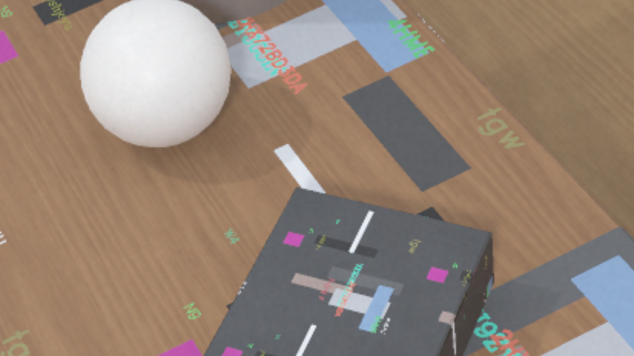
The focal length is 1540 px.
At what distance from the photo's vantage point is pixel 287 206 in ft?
1.73

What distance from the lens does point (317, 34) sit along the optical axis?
626 millimetres

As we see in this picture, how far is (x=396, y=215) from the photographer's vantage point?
1.700 feet

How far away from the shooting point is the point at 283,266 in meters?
0.51

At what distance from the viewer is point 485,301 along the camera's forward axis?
52.3 cm

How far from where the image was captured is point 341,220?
1.704 feet

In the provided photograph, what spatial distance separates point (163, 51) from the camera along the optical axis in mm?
552

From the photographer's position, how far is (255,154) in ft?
1.92
